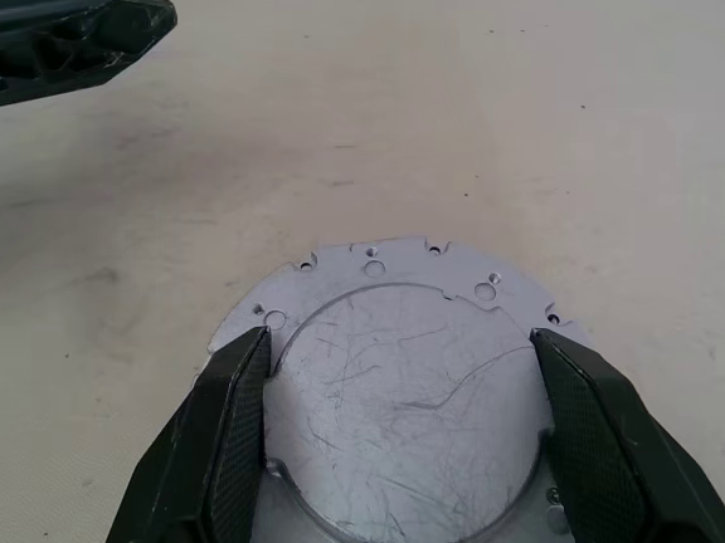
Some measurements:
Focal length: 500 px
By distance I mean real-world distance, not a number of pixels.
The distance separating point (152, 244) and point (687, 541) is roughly 16.1 cm.
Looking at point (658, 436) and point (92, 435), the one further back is point (92, 435).
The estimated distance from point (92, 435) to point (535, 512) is 10.9 cm.
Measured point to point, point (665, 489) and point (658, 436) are 0.8 cm apart.
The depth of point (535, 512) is 8.7 cm.
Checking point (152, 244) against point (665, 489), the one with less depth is point (665, 489).
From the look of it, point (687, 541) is 6.2 cm from the camera.
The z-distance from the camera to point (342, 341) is 10.4 cm.
